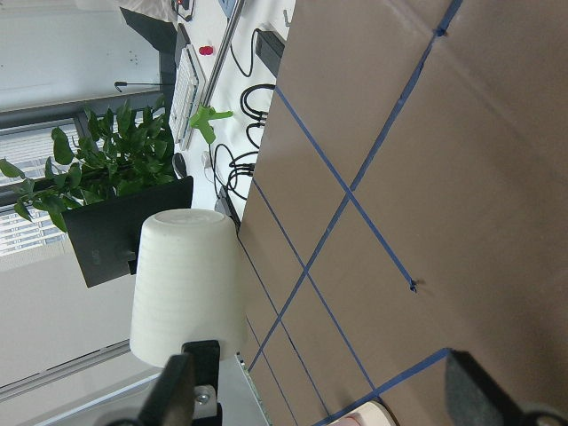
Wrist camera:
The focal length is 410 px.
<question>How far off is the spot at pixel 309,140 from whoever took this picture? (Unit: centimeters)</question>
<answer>The depth of the spot at pixel 309,140 is 64.5 centimeters.</answer>
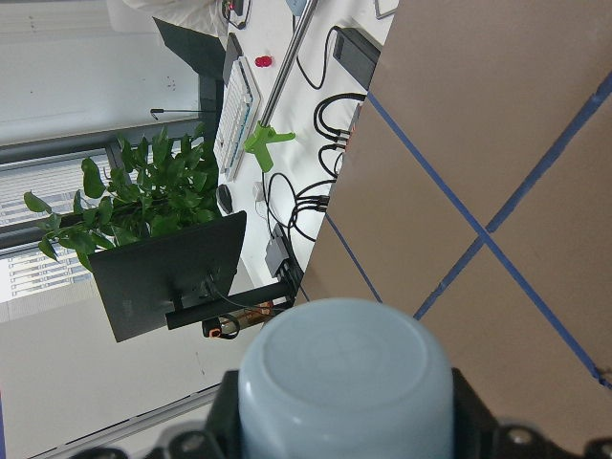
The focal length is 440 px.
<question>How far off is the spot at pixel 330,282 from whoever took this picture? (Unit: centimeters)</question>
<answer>The depth of the spot at pixel 330,282 is 80.1 centimeters.</answer>
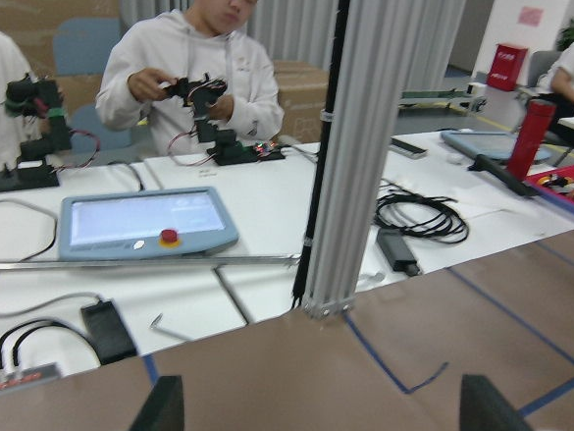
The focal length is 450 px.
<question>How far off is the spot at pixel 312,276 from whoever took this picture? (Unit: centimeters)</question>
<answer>The depth of the spot at pixel 312,276 is 49.5 centimeters.</answer>
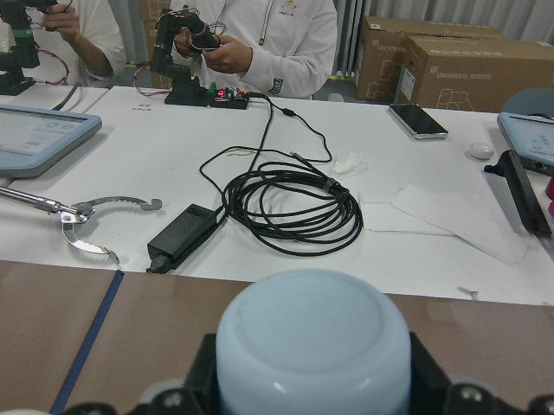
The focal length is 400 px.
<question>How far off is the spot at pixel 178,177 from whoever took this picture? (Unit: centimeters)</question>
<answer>The depth of the spot at pixel 178,177 is 72.2 centimeters.</answer>
